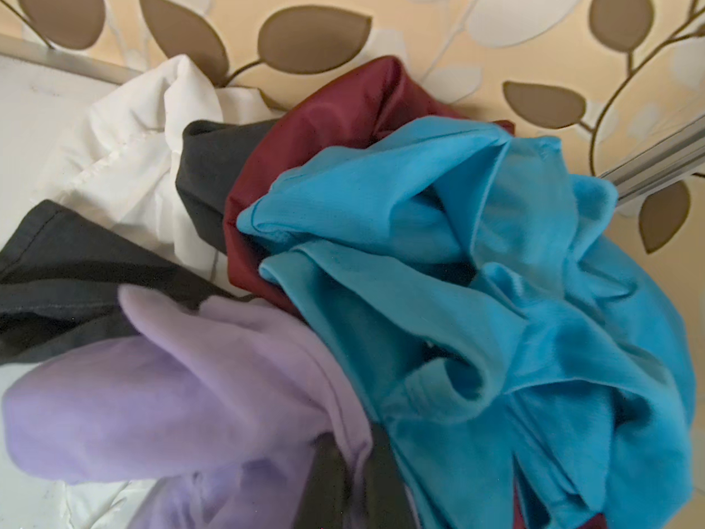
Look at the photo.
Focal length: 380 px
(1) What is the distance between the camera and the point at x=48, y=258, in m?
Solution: It's about 0.270 metres away.
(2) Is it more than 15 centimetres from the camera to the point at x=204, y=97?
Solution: Yep
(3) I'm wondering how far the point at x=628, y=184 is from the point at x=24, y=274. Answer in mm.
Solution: 625 millimetres
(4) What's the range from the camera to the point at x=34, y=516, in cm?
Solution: Approximately 25.4 centimetres.
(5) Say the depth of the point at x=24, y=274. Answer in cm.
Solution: 26.5 centimetres or so.
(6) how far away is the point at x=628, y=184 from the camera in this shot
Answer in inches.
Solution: It's about 18.6 inches away.
